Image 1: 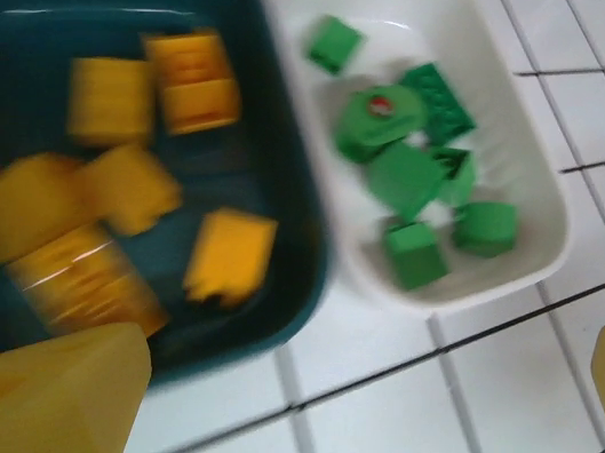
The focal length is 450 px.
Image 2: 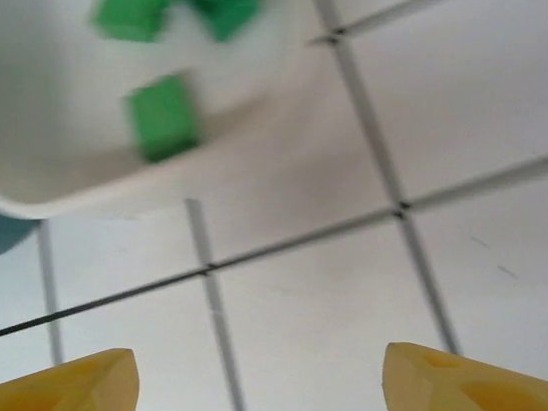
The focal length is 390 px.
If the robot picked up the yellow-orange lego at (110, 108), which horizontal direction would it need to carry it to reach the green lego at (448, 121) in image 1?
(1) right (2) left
(1) right
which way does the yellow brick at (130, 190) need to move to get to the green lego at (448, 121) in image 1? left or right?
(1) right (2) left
(1) right
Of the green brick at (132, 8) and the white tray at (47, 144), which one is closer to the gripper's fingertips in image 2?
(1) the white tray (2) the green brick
(1) the white tray
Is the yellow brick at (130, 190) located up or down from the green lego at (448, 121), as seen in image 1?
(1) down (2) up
(1) down
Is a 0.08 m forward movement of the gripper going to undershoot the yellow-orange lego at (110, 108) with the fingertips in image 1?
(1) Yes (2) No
(1) Yes
